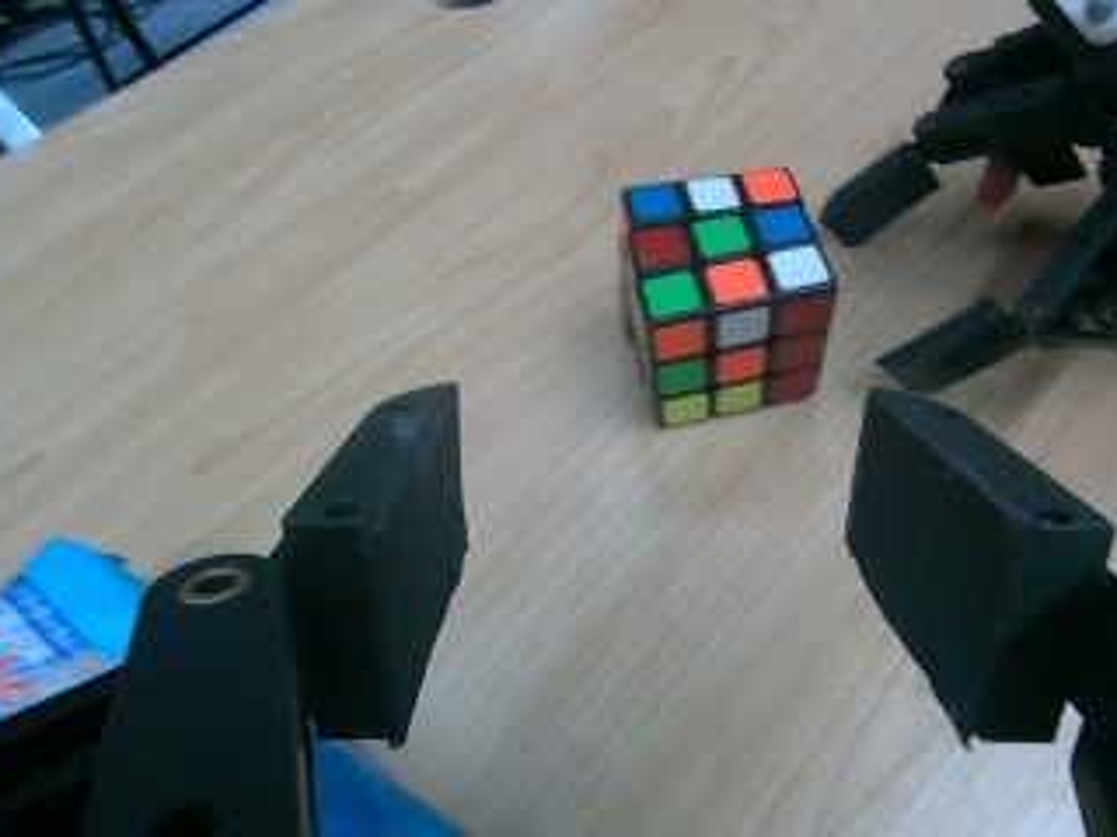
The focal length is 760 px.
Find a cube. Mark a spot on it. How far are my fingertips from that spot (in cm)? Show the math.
Where the fingertips would meet: pixel (654, 469), depth ≈ 11.4 cm
Cube: pixel (731, 280), depth ≈ 21.8 cm
Ahead = object depth - fingertip depth = 21.8 - 11.4 = 10.4 cm
Right of the fingertips ≈ 3.1 cm
Down from the fingertips ≈ -4.7 cm
Straight-line distance = √(ahead² + right² + down²) = √(10.4² + 3.1² + (-4.7)²) = 11.8 cm
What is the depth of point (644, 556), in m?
0.236
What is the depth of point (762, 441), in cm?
25.4
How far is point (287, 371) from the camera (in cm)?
28.9
